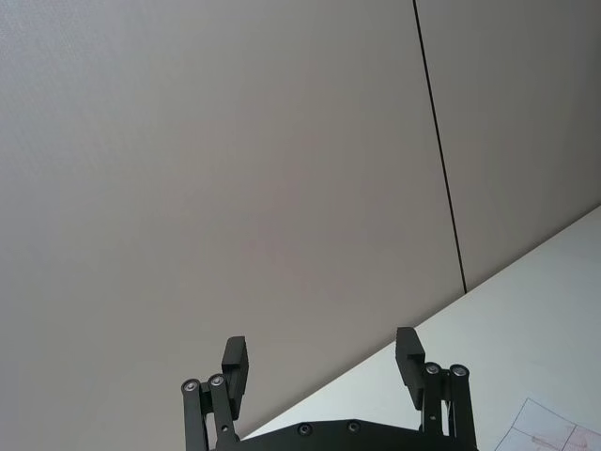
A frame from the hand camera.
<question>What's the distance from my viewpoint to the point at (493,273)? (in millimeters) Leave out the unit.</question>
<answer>571</answer>
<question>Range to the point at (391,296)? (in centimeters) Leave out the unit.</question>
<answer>48.2</answer>
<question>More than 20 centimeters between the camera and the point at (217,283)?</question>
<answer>Yes.</answer>
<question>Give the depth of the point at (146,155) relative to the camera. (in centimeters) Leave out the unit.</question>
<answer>33.5</answer>
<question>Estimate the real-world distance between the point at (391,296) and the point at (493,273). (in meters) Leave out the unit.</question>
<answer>0.203</answer>
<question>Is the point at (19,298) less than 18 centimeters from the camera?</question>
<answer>No.</answer>
